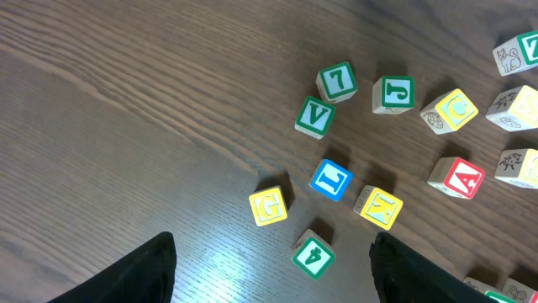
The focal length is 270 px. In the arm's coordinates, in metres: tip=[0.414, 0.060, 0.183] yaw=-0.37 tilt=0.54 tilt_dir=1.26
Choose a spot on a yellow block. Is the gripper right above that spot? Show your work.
Yellow block: pixel (267, 205)
Where the gripper would land: (275, 202)
Error right in the picture ~ -0.007 m
Error up in the picture ~ -0.003 m
Picture right, in the arm's axes = (cos(yaw), sin(yaw)) = (cos(-0.37), sin(-0.37)) = (0.932, -0.362)
Picture up, in the arm's axes = (-sin(yaw), cos(yaw)) = (0.362, 0.932)
Move = error right * picture right + error up * picture up = -0.007 * (0.932, -0.362) + (-0.003) * (0.362, 0.932) = (-0.008, 0.000) m
New position = tip + move = (0.414, 0.060) + (-0.008, 0.000) = (0.406, 0.060) m
Length of the move = sqrt((-0.008)**2 + 0.000**2) = 0.008 m
Lined up (within 0.02 m)? 0.008 < 0.02, so yes
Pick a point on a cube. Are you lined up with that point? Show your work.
Cube: pixel (334, 80)
Where the gripper would land: (275, 202)
Error right in the picture ~ 0.055 m
Error up in the picture ~ 0.116 m
Picture right, in the arm's axes = (cos(yaw), sin(yaw)) = (cos(-0.37), sin(-0.37)) = (0.932, -0.362)
Picture up, in the arm's axes = (-sin(yaw), cos(yaw)) = (0.362, 0.932)
Move = error right * picture right + error up * picture up = 0.055 * (0.932, -0.362) + 0.116 * (0.362, 0.932) = (0.093, 0.088) m
New position = tip + move = (0.414, 0.060) + (0.093, 0.088) = (0.507, 0.148) m
Length of the move = sqrt(0.093**2 + 0.088**2) = 0.128 m
Lined up (within 0.02 m)? 0.128 >= 0.02, so no
